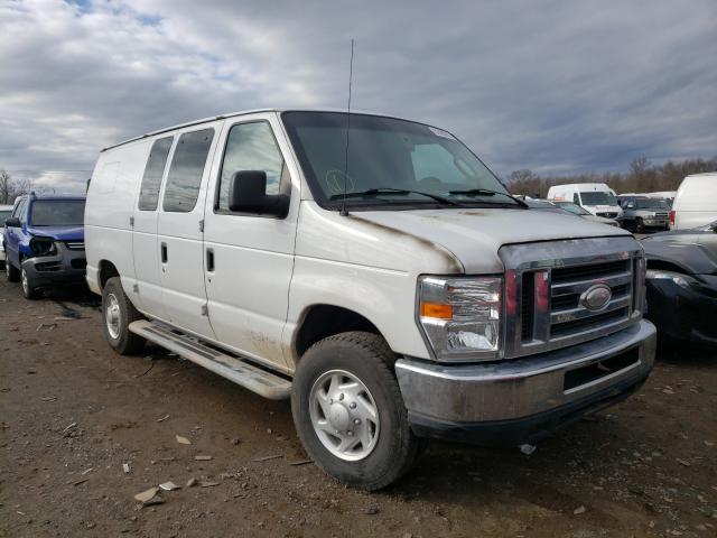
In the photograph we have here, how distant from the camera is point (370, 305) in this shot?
2844 mm

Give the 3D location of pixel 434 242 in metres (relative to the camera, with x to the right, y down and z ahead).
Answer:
(0.36, -0.12, 2.65)

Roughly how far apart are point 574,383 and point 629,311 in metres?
0.77

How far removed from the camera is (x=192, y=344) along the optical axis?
15.0 ft

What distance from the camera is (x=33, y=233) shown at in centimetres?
961

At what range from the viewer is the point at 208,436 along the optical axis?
12.9 feet

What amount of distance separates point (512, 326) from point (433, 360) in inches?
15.8

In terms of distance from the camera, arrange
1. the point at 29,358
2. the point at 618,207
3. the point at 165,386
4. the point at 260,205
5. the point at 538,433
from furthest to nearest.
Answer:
the point at 618,207
the point at 29,358
the point at 165,386
the point at 260,205
the point at 538,433

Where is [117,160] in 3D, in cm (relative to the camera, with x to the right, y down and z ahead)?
(-253, -113, 586)

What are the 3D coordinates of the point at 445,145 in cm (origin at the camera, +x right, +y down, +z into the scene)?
(68, -97, 438)

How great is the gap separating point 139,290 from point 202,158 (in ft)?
5.33

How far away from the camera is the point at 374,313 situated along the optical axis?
111 inches

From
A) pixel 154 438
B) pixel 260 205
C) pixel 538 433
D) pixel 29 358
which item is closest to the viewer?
pixel 538 433

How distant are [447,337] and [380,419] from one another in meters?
0.62

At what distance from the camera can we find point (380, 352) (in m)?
2.87

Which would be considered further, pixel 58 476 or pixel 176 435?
pixel 176 435

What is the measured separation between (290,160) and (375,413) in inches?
63.4

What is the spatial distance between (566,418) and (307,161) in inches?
81.4

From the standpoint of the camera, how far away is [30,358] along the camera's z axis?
591 centimetres

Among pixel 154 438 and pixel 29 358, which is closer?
pixel 154 438

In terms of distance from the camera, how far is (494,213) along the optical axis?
338 cm

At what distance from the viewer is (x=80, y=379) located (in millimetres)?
5191

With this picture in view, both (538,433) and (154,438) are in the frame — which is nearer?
(538,433)
